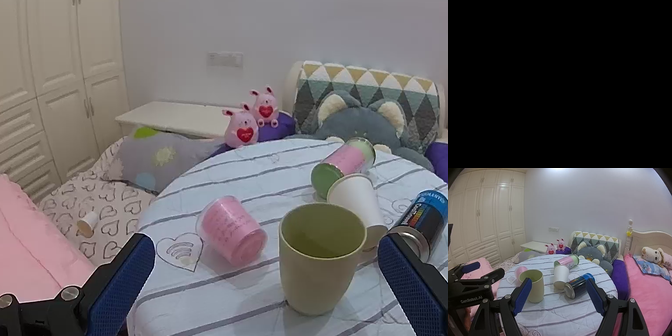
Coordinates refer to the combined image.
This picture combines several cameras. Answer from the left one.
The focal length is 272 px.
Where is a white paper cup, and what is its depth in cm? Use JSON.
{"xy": [356, 200], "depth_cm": 33.0}
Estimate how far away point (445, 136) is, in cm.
100.0
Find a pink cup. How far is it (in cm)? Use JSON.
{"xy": [232, 234], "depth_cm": 28.7}
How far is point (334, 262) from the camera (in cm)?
19.2
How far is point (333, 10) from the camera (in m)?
1.123
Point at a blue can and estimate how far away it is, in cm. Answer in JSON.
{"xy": [424, 220], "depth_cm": 27.6}
